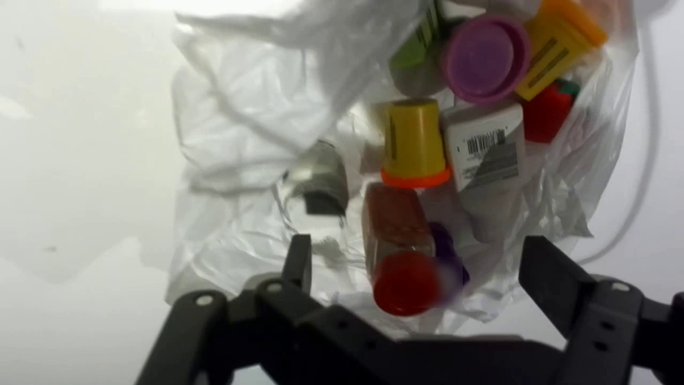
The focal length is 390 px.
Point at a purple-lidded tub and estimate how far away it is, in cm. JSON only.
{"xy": [485, 58], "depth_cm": 23.8}
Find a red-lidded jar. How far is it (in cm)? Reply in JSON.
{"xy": [403, 286], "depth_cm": 24.3}
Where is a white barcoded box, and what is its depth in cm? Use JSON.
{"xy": [484, 147], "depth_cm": 28.1}
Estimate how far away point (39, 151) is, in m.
0.304
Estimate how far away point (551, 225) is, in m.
0.308
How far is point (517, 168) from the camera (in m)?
0.291
